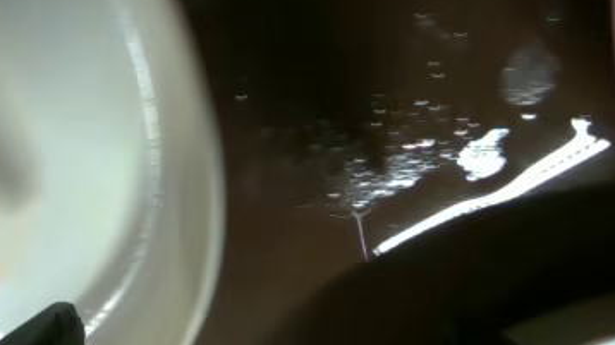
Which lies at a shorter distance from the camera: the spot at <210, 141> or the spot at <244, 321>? the spot at <210, 141>
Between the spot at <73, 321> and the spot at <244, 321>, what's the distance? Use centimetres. 5.4 centimeters
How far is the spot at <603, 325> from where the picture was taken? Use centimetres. 13.4 centimeters
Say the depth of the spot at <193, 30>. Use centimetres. 9.5 centimeters
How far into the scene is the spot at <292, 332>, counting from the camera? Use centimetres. 14.0 centimeters
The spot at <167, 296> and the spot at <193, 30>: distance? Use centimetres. 6.6 centimeters
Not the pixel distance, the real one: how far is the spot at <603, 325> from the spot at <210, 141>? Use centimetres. 9.7 centimeters
